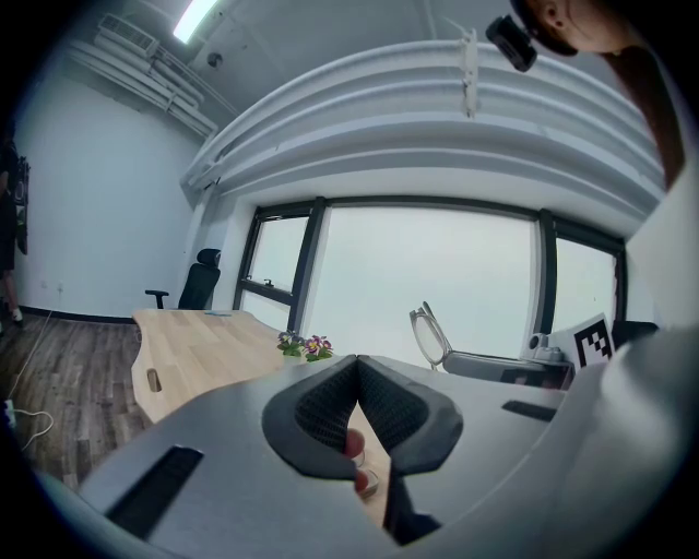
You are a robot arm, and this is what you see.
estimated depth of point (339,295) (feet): 4
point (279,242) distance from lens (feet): 5
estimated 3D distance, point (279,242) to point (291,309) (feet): 2
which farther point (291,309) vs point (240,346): point (291,309)
